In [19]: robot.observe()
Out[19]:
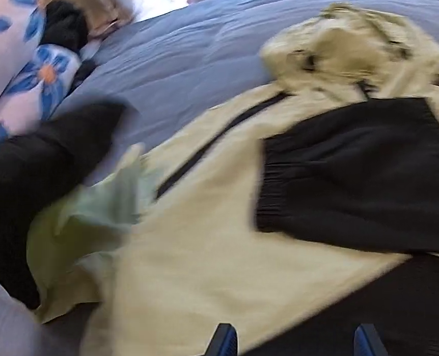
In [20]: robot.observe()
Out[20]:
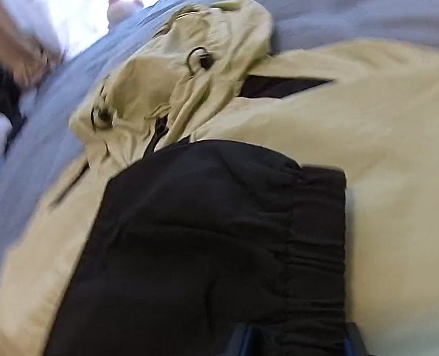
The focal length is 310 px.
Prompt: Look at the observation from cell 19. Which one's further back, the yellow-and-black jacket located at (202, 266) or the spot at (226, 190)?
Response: spot at (226, 190)

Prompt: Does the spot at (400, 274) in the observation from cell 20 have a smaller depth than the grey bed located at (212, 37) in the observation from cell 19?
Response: Yes.

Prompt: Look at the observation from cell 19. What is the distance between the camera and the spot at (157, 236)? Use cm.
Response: 27.8

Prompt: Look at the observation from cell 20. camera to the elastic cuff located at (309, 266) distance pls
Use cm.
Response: 11.9

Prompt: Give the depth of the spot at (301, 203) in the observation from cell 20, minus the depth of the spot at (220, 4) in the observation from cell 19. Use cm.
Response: -79.2

